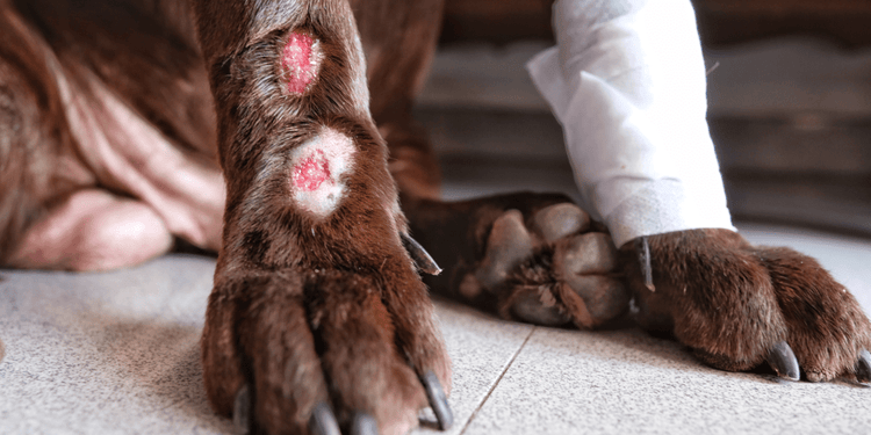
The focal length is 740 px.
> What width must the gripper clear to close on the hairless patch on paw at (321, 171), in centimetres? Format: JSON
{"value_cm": 1.5}
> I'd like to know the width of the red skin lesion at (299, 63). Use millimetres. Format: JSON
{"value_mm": 10}
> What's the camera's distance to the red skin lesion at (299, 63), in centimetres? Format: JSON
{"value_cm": 21.9}
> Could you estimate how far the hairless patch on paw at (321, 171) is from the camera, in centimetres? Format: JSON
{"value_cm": 20.4}
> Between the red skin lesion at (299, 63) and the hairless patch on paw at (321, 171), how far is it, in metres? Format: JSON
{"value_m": 0.037}
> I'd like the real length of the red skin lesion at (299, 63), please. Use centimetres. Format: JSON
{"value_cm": 1.7}
